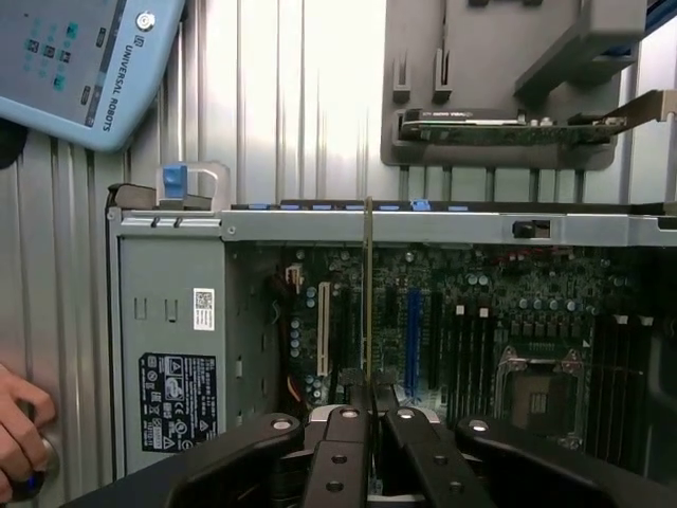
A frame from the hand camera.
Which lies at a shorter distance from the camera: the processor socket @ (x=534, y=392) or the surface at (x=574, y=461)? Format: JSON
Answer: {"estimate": "surface at (x=574, y=461)"}
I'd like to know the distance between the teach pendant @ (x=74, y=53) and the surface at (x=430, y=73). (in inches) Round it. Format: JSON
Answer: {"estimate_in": 13}
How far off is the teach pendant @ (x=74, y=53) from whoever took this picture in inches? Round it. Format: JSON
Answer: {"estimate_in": 15}
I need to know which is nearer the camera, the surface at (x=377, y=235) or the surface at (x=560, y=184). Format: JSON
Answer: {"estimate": "surface at (x=377, y=235)"}
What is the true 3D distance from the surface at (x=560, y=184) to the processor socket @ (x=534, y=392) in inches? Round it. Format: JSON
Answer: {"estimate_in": 7}
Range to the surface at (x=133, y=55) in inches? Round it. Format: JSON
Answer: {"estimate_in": 15}
